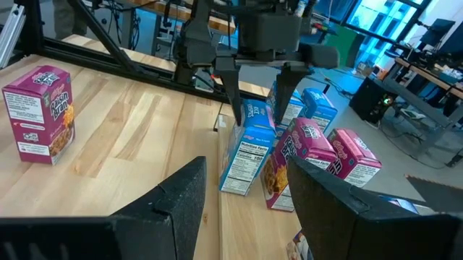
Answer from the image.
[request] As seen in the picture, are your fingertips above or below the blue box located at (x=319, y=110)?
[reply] The fingertips appear below the blue box located at (x=319, y=110) in the picture.
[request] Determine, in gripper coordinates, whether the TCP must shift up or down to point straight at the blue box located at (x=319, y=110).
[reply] It's down.
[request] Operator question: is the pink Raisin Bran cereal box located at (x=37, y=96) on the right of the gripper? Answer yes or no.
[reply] no
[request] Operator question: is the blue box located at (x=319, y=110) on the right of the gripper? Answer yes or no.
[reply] yes
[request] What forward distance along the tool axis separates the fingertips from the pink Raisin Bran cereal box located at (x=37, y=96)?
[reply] Looks like 17.9 centimeters.
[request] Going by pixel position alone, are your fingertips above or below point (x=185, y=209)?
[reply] In the shot, the fingertips are above point (x=185, y=209).
